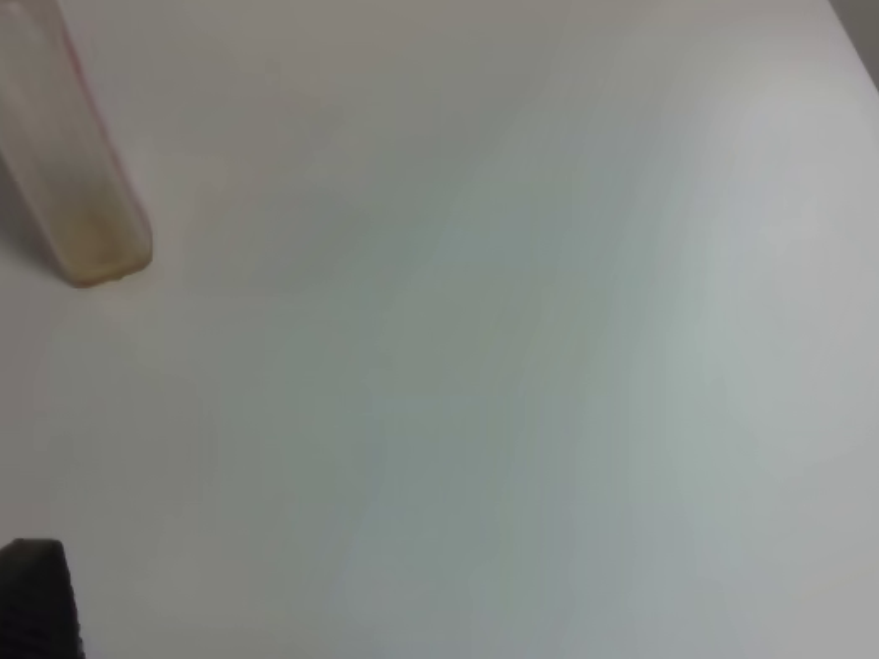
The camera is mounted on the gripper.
Q: Current distance from fingertips to the bottle located at (x=7, y=46)?
A: roughly 32.8 cm
